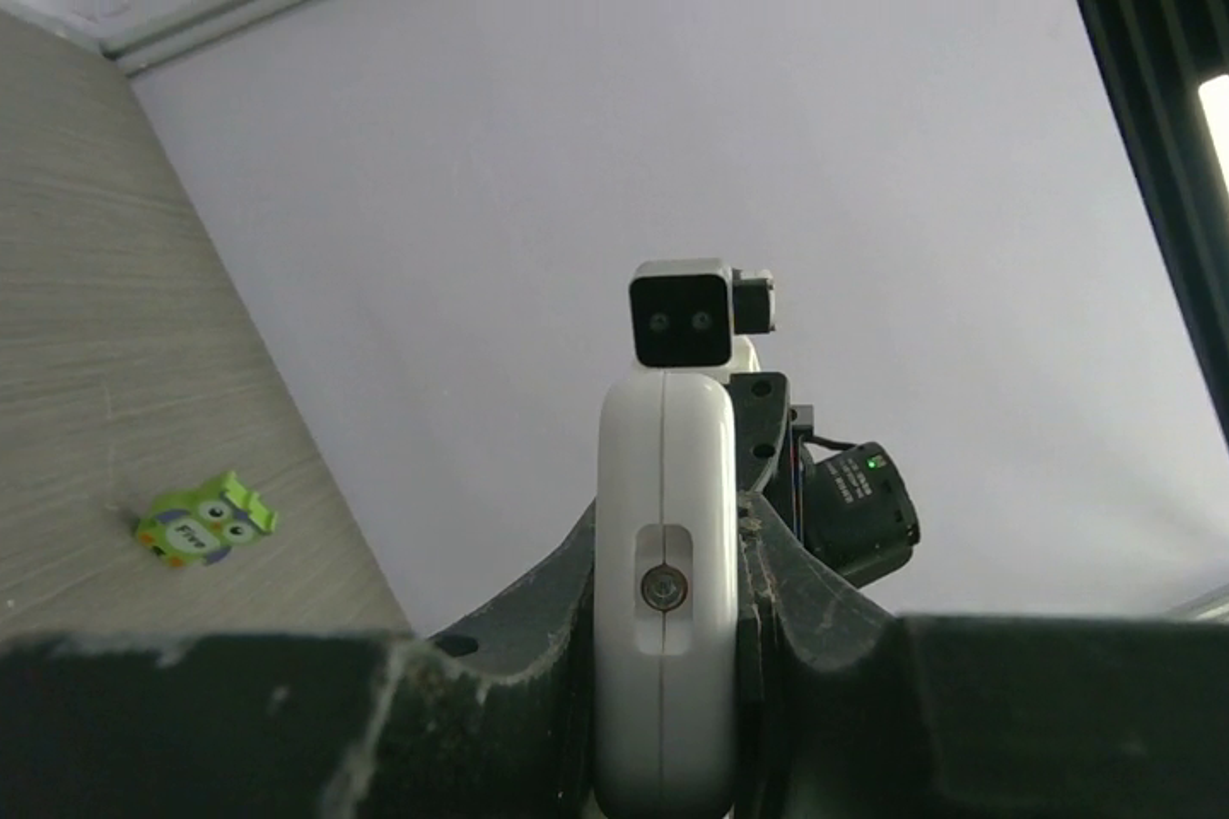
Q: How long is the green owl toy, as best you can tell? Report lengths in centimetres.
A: 7.4 centimetres
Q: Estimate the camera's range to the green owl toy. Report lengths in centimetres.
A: 47.4 centimetres
